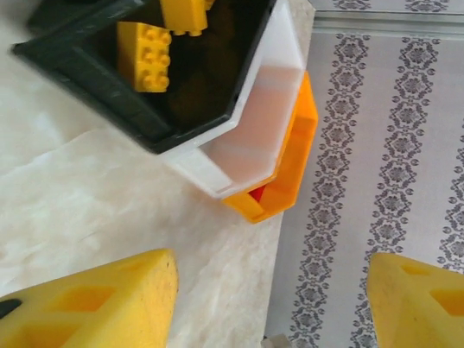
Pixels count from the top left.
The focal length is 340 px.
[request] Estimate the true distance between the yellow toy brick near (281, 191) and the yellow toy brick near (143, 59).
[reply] 28.4 cm
